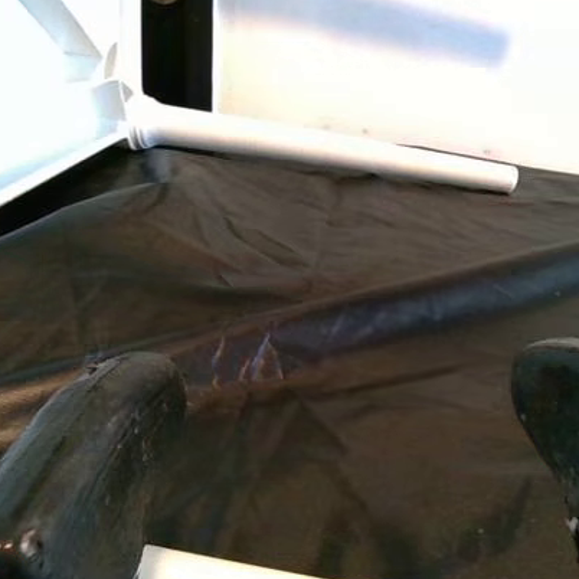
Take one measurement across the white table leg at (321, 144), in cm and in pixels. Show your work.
Physical size ≈ 37.2 cm
Endpoints: (129, 121), (514, 167)
Apparent size = √((514 - 129)² + (167 - 121)²) = 388 px
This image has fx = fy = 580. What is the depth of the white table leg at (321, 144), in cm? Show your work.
Distance from the camera = focal length · physical size / apparent size = 580 · 37.2 / 388 = 55.6 cm
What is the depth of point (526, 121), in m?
0.678
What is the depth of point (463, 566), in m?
0.175
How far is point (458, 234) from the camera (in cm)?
44.0
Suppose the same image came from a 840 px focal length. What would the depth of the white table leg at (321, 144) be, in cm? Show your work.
Distance from the camera = focal length · physical size / apparent size = 840 · 37.2 / 388 = 80.5 cm
